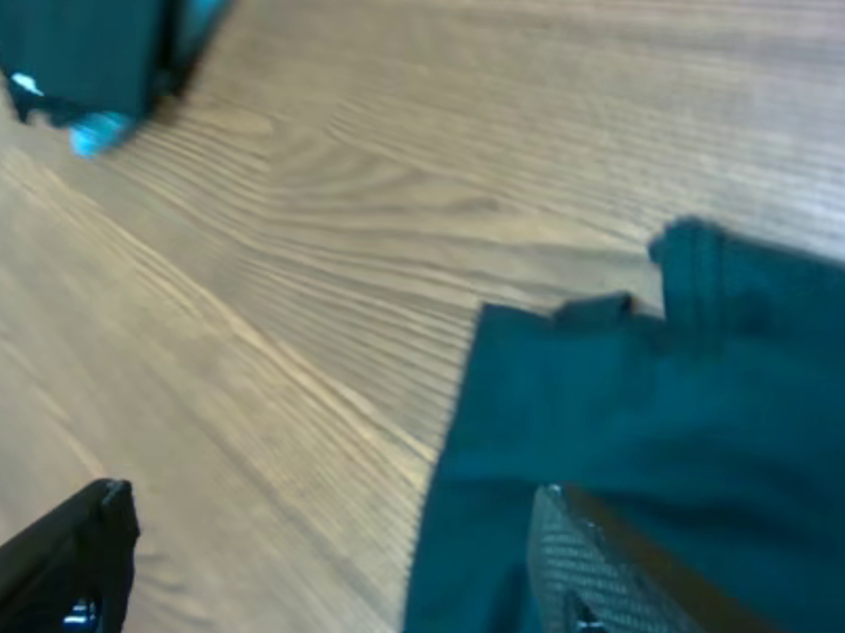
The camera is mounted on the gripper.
The dark garment @ (777, 418) is on the left or the right of the end effector?
Answer: right
How far does the TCP still need to travel forward to reach the level of the dark garment @ (777, 418) in metres?
Answer: 0.083 m
